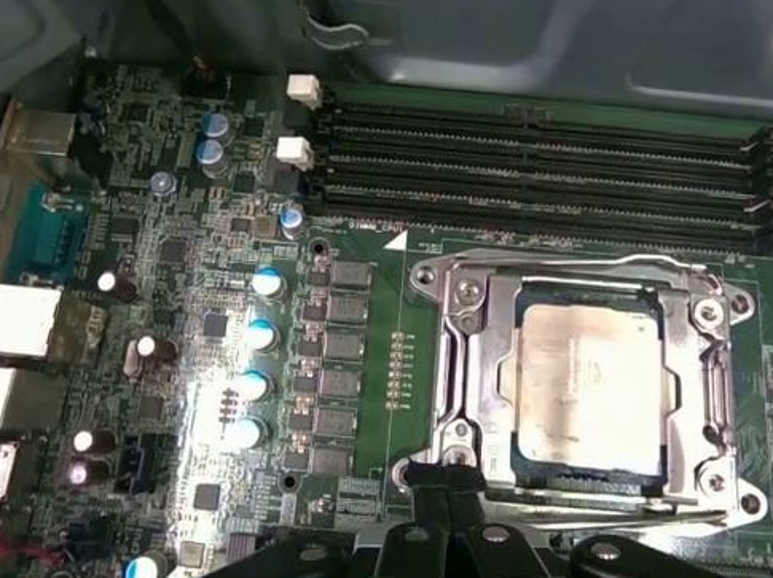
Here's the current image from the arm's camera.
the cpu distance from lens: 173 millimeters
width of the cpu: 42 millimeters
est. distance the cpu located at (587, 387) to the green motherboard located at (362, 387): 62 millimeters
